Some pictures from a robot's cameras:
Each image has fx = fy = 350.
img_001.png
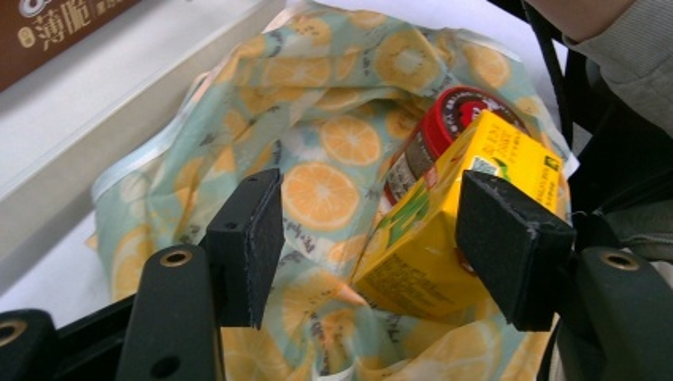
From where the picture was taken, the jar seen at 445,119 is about nineteen centimetres away.
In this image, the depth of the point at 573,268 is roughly seven centimetres.
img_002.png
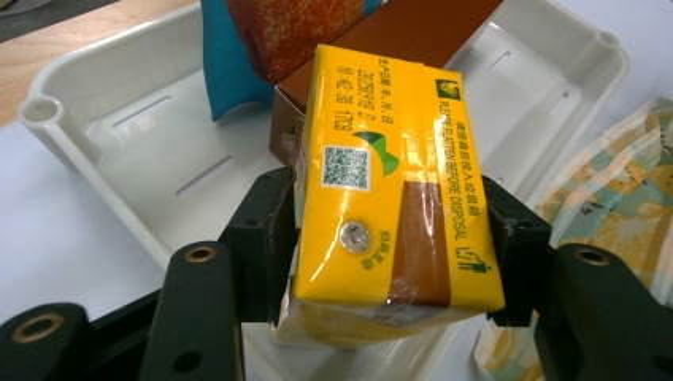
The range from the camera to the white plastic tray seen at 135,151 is eighteen centimetres.
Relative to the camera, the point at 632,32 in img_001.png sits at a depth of twenty-five centimetres.
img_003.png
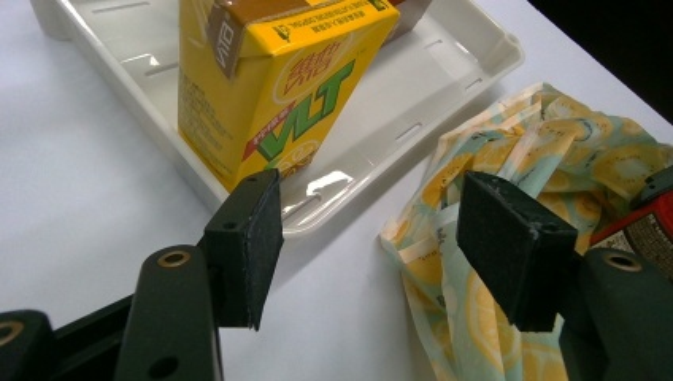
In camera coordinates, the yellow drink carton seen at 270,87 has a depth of eleven centimetres.
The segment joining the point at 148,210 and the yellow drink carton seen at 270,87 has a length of ten centimetres.
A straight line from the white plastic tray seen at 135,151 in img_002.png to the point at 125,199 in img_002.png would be three centimetres long.
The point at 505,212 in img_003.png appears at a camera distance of eight centimetres.
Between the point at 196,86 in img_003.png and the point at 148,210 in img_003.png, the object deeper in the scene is the point at 148,210 in img_003.png.
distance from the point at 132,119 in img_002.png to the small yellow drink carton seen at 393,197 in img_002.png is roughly eighteen centimetres
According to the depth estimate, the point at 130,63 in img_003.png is twenty centimetres from the camera.
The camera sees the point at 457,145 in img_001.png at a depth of sixteen centimetres.
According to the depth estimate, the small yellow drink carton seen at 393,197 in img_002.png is six centimetres from the camera.
